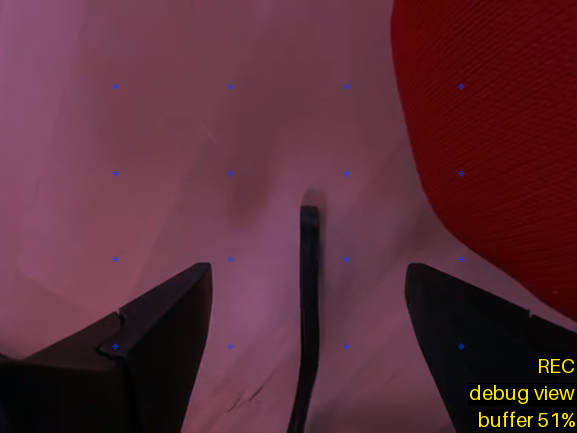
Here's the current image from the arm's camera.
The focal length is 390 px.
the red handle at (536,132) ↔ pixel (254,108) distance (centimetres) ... 6.9
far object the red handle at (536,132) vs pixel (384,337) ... pixel (384,337)
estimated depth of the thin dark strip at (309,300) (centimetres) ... 12.8
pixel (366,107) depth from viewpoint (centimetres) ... 10.3
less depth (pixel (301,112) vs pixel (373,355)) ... pixel (301,112)
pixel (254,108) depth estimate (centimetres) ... 10.7
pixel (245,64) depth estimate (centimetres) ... 10.3
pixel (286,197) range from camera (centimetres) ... 11.7
